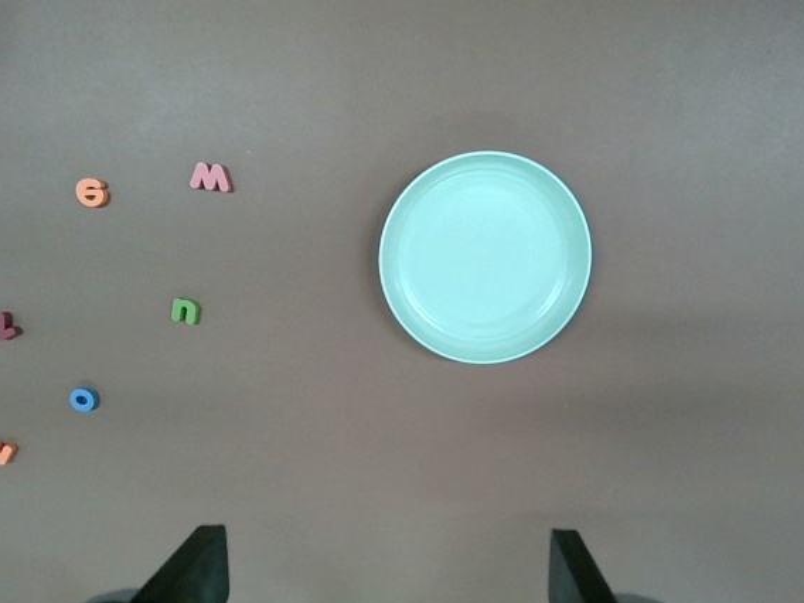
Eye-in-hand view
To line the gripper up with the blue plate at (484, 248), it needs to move 67 mm to the right.
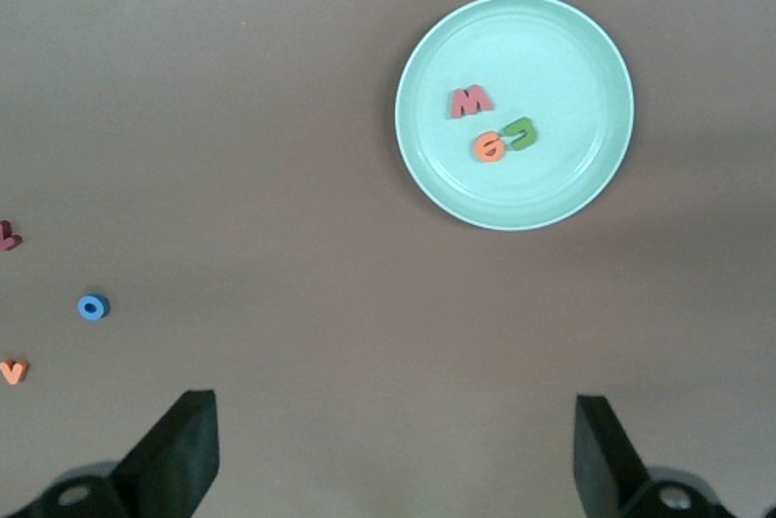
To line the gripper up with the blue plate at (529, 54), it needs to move 88 mm to the right.
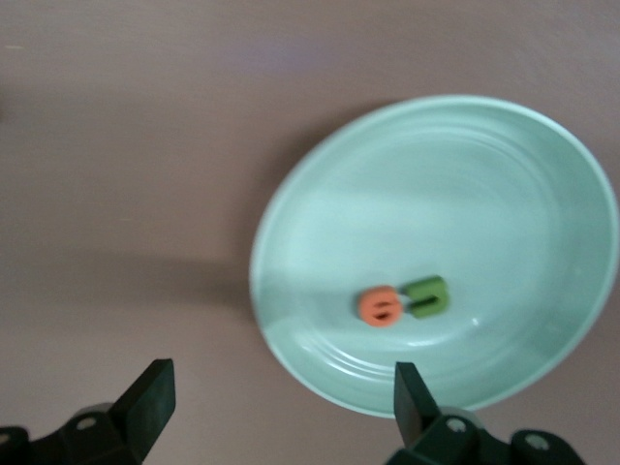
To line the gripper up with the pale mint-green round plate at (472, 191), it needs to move 99 mm to the right.
